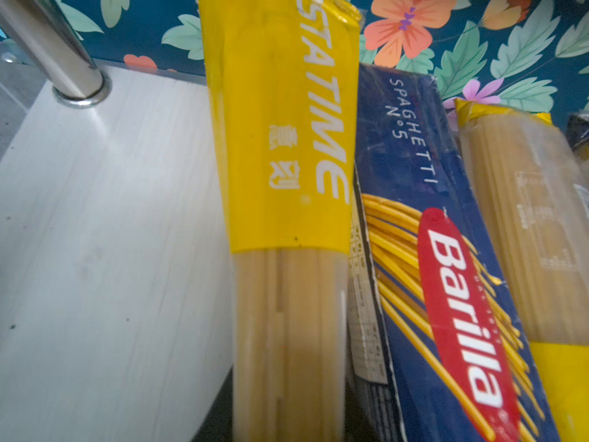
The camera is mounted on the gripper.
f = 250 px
Which is closer: the point at (410,35), the point at (483,256)?
Answer:
The point at (483,256).
Compute the depth of the point at (365,87) in camera coordinates.
Answer:
Around 14.3 centimeters.
Measured from the camera, is the point at (578,253) farther than the point at (519,328)? Return a boolean.
Answer:
True
Checking: how far is the point at (509,262) from my camera right now?
Answer:
Around 13.9 centimeters.
Camera distance of the point at (215,266)?
Answer:
Around 12.6 centimeters.
